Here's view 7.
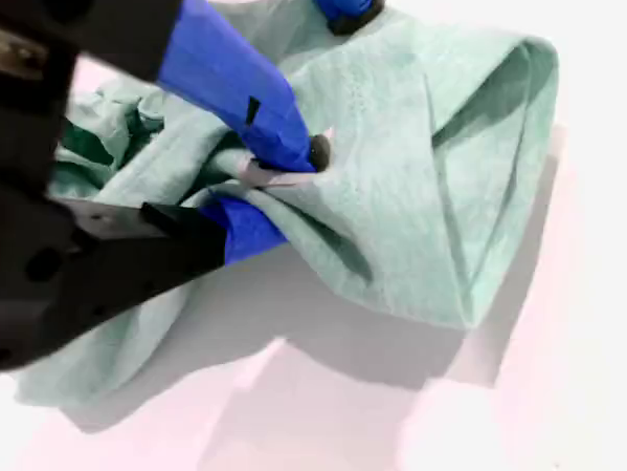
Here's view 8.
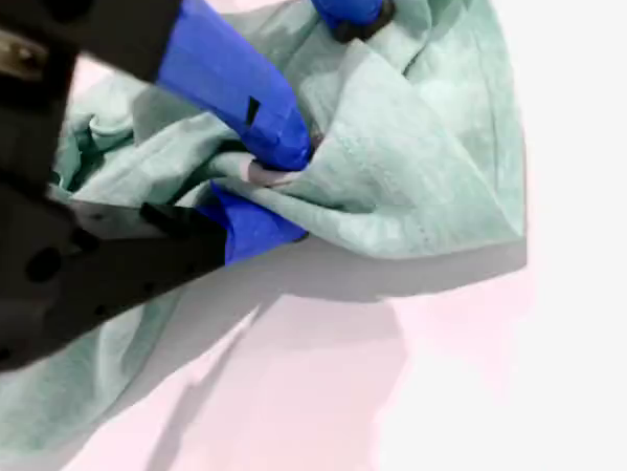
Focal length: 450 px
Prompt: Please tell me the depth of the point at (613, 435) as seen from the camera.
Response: 9.5 centimetres

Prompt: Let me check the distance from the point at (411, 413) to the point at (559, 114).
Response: 10.6 centimetres

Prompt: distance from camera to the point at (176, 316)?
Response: 16.9 centimetres

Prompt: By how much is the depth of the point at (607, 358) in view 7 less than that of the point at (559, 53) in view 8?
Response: 3.2 centimetres

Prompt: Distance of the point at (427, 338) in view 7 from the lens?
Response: 13.9 centimetres

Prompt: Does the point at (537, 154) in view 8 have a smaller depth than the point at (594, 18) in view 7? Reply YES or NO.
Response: YES

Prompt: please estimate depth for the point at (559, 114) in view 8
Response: 13.6 centimetres

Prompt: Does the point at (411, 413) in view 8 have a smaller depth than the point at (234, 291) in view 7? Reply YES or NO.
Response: YES

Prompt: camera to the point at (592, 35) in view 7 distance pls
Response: 15.6 centimetres

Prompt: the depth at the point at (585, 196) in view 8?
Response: 12.1 centimetres

